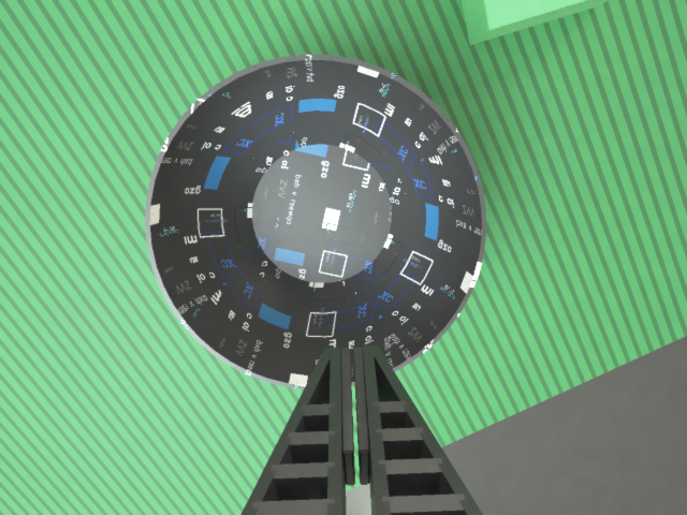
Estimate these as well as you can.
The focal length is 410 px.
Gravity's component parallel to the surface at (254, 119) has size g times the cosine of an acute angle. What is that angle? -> 30°
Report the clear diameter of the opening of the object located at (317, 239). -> 15.7 cm
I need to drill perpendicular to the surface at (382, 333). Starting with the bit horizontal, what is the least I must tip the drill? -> 22°
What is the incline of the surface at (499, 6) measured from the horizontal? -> 0°
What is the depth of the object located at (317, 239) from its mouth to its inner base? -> 6.9 cm
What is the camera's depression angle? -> 75°
